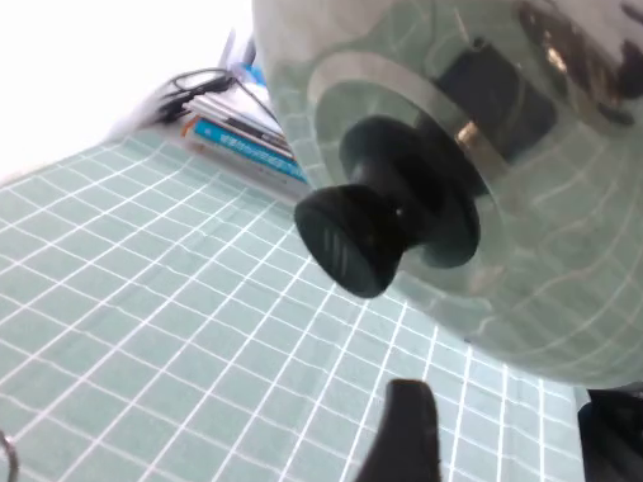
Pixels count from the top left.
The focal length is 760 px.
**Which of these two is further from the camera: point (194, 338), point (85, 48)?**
point (85, 48)

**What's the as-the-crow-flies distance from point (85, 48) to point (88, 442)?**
44.4 cm

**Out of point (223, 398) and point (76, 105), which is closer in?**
point (223, 398)

